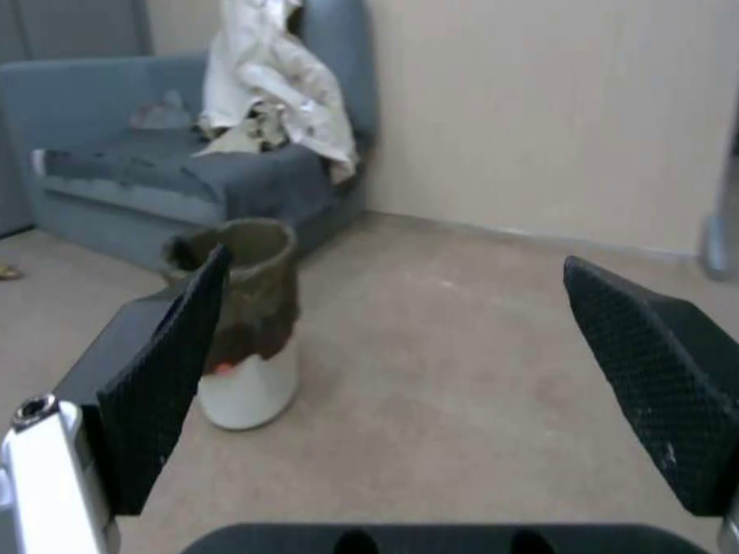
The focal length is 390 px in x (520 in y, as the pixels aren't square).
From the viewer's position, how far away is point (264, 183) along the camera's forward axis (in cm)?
113.6

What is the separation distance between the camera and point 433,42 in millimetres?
1380

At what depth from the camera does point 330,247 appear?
1.41m

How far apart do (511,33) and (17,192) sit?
2140mm

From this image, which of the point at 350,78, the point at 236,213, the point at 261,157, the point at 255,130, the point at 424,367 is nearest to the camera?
the point at 424,367

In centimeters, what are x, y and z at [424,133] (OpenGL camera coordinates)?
(20.7, 40.7, -148.5)

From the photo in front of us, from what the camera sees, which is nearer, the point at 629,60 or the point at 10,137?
the point at 629,60

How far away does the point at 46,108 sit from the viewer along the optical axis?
1.67m

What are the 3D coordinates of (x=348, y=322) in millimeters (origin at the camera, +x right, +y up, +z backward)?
(-53, -89, -1012)

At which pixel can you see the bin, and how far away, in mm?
[252, 323], 661 mm

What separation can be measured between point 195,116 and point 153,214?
78.5 cm

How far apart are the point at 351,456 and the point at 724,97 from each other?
1.21 m

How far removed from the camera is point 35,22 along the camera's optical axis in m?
1.71

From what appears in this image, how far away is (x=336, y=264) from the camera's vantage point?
1.29 metres

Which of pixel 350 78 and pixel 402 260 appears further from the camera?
pixel 350 78

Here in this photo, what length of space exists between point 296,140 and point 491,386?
2.892 feet

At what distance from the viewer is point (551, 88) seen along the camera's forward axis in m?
1.24

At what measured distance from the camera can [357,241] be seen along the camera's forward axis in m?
1.43
